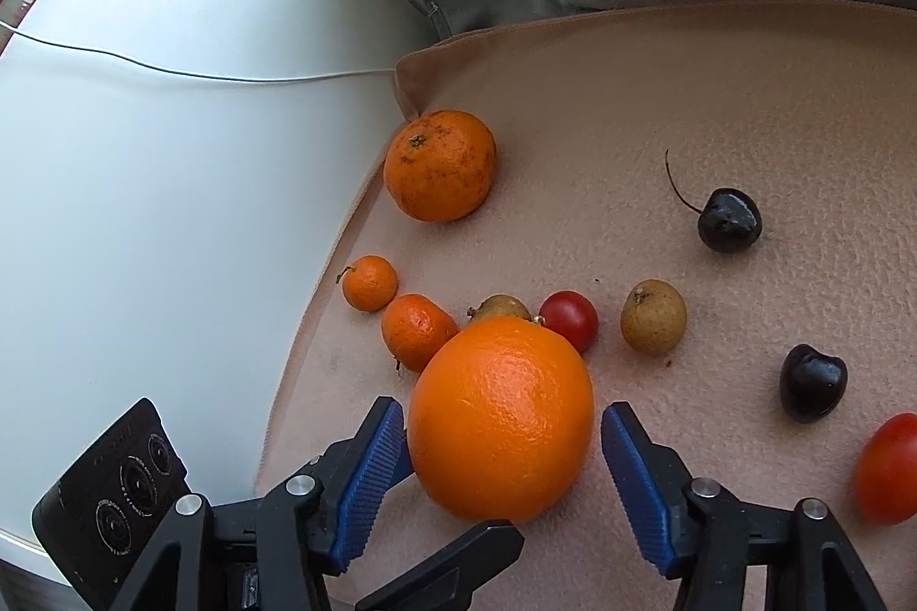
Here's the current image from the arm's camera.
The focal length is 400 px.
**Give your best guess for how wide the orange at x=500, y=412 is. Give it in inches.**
2.3 in

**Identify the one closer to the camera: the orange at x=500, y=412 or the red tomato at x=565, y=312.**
The orange

